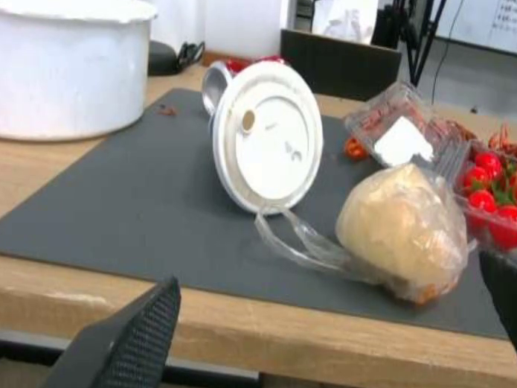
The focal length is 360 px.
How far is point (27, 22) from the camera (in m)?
0.290
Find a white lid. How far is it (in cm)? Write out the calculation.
Location: (266, 123)
Opposite edges: (212, 139), (322, 133)
Size in pixels = sqrt((322 - 212)**2 + (139 - 133)**2) = 110 px
Actual size ~ 8.8 cm
Depth = focal length * actual size / size in pixels = 360 * 8.8 / 110 = 28.8 cm
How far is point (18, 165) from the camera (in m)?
0.304
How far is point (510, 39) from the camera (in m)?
2.380
